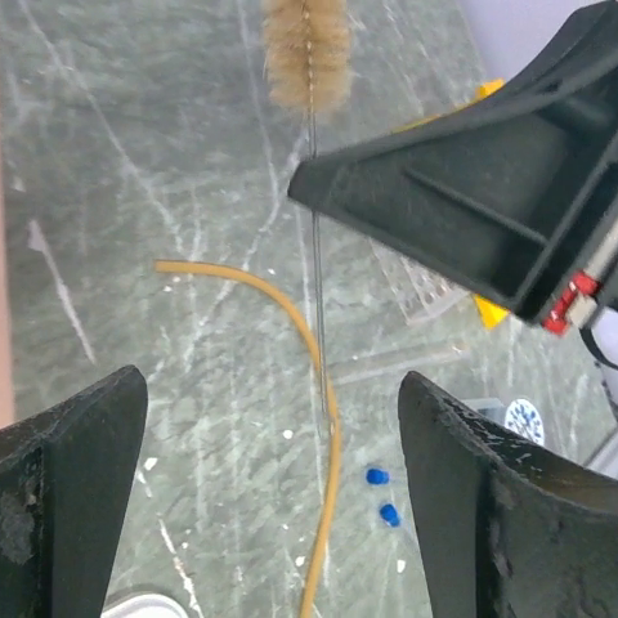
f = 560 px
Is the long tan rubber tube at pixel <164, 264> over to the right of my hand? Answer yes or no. no
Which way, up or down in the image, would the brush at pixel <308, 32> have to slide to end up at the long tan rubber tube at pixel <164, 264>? down
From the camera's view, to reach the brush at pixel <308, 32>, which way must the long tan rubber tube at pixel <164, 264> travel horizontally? right
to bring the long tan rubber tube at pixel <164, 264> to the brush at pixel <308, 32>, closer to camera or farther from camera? closer
